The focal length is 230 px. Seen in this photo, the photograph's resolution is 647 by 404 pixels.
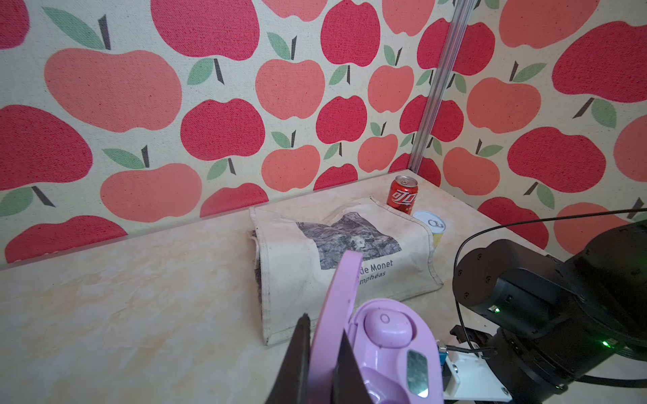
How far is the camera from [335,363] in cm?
6.9

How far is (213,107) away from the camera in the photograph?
50.2 centimetres

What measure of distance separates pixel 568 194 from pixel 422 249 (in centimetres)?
44.6

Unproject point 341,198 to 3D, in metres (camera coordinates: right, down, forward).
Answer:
(0.067, 0.003, 0.693)

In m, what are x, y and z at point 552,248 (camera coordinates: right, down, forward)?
(0.633, 0.129, 0.614)

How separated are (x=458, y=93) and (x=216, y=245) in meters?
0.852

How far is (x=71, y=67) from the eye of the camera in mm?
372

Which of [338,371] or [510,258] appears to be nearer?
[338,371]

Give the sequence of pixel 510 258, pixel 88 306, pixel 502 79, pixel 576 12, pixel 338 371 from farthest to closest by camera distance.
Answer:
pixel 502 79, pixel 576 12, pixel 88 306, pixel 510 258, pixel 338 371

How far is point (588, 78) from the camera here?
508 millimetres

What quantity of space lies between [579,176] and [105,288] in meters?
1.034

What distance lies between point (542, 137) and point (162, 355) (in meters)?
0.924

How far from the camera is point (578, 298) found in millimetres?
170

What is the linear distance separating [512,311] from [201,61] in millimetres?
591

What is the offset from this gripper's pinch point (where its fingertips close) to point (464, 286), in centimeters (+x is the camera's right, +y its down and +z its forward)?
(14.6, 3.3, 13.2)

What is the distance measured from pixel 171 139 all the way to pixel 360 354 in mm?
548

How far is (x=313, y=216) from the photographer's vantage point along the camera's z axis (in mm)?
610

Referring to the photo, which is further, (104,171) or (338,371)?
(104,171)

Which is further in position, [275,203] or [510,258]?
[275,203]

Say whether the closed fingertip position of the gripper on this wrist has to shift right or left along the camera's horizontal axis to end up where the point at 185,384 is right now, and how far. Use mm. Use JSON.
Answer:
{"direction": "left", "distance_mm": 176}

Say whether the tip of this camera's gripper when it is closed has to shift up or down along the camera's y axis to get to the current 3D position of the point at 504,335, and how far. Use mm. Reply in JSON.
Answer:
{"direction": "down", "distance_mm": 77}

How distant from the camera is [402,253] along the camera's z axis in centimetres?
42.8

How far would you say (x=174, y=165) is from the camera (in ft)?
1.680

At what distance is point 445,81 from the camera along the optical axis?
77.6 cm

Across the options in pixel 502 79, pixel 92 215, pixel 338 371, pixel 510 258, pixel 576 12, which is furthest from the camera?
pixel 502 79

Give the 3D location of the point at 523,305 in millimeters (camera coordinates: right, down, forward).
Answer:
(166, 82, 184)

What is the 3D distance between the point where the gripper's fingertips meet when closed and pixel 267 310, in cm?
27.8
